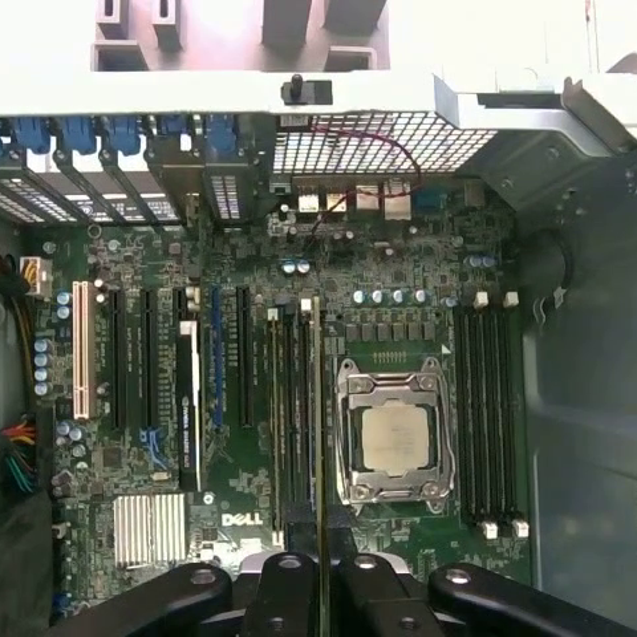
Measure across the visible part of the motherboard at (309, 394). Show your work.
True size ≈ 30.4 cm
Opposite edges: (55, 413), (521, 380)
Size in the image = √((521 - 55)² + (413 - 380)²) = 467 px
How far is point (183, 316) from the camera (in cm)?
33.2
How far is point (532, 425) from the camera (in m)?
0.344
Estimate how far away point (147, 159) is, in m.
0.237
